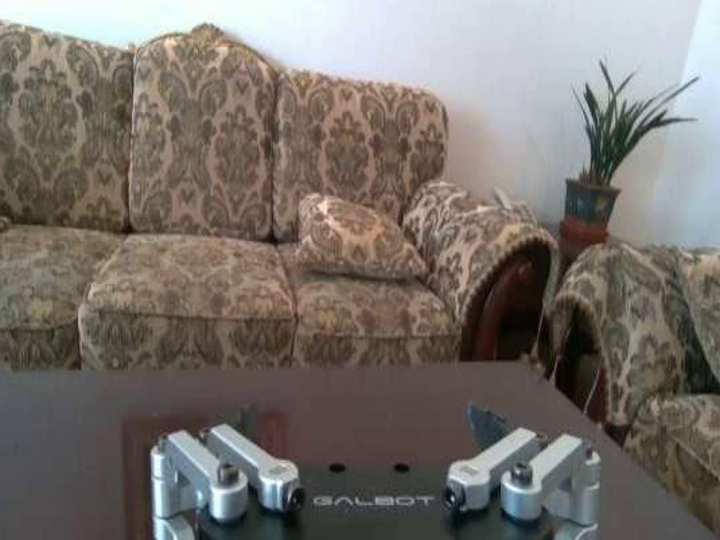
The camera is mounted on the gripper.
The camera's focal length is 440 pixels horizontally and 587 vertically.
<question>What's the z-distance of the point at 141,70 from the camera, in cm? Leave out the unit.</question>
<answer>155.0</answer>
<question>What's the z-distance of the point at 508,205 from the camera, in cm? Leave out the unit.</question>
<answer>212.7</answer>
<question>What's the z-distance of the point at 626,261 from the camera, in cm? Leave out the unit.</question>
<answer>123.7</answer>
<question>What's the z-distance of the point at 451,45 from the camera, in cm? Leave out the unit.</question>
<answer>213.2</answer>
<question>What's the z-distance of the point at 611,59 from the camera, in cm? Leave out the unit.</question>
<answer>242.0</answer>
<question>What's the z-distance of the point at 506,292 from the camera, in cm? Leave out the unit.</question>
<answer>140.9</answer>
